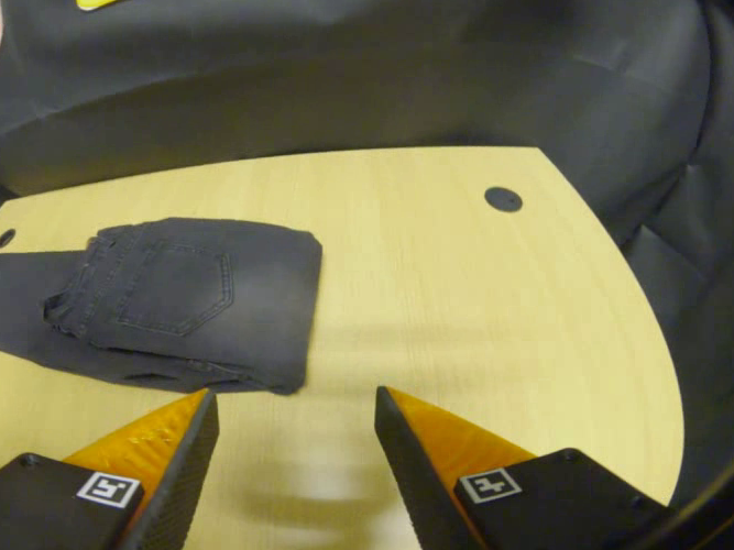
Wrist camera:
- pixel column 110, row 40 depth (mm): 277
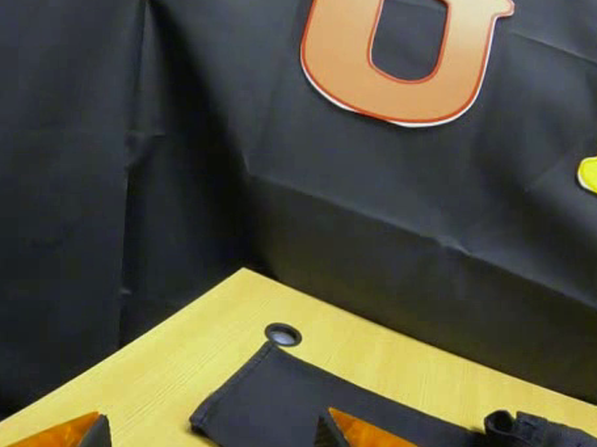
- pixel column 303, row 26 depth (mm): 584
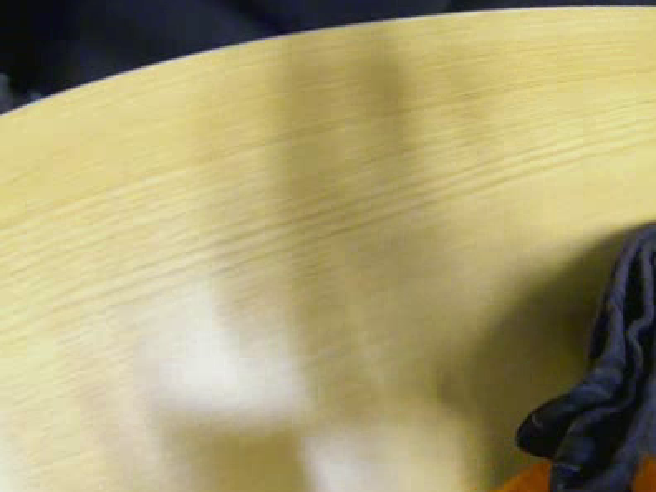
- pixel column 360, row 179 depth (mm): 234
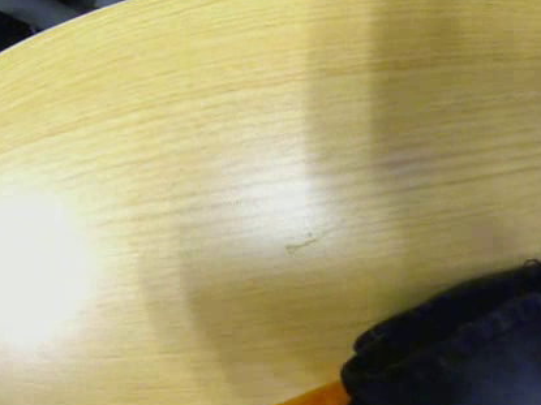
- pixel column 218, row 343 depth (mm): 150
